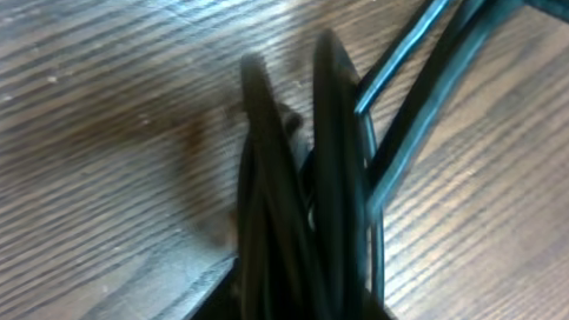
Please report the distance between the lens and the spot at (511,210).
18.6 cm.
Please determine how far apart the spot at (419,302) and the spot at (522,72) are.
11.8 cm.
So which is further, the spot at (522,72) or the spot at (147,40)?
The spot at (522,72).
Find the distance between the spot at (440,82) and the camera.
15.2 cm.
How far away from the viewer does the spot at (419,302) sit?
18.5 cm.
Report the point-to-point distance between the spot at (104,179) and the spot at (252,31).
7.1 cm.
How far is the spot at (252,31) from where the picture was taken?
13.0 cm.
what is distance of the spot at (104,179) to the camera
13.1 cm.
